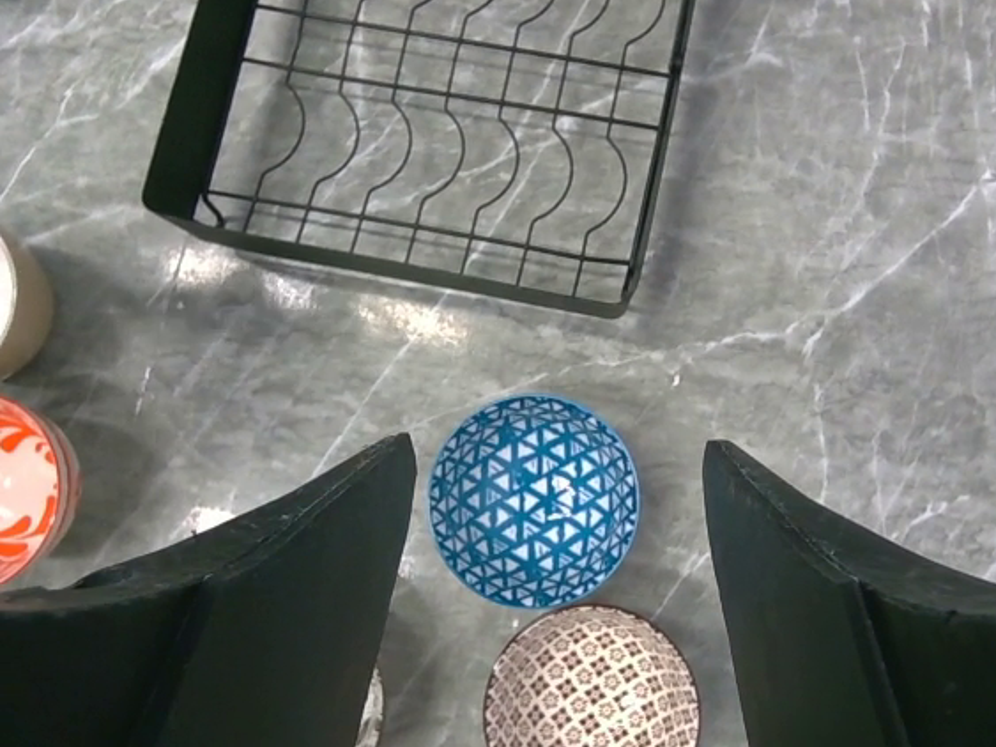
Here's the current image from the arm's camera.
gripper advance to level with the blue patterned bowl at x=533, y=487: 5 inches.
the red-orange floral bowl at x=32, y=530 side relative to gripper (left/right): Left.
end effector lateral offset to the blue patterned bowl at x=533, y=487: 1 inch left.
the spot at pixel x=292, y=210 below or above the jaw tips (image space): Above.
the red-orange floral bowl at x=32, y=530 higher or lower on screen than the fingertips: Lower.
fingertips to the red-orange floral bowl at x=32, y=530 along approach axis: 4 inches.
